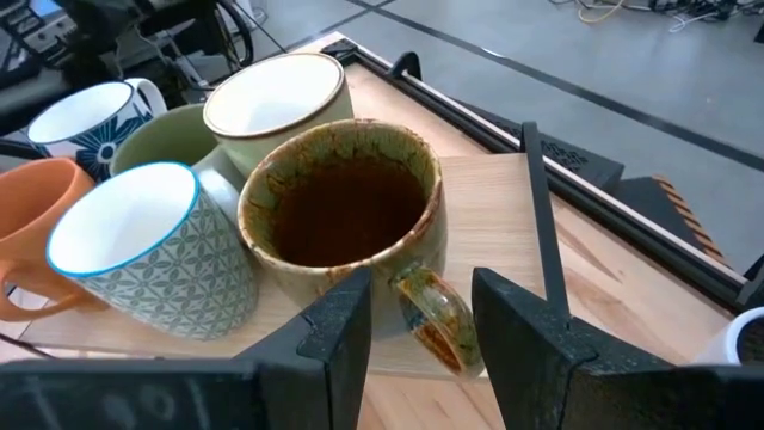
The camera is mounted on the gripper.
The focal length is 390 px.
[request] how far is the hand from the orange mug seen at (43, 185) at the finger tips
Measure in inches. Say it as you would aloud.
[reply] Twelve inches.
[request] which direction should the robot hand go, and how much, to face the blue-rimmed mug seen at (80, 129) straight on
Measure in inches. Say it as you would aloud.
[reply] Nine inches to the left, one inch up.
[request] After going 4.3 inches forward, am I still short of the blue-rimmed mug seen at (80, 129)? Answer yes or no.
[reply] Yes.
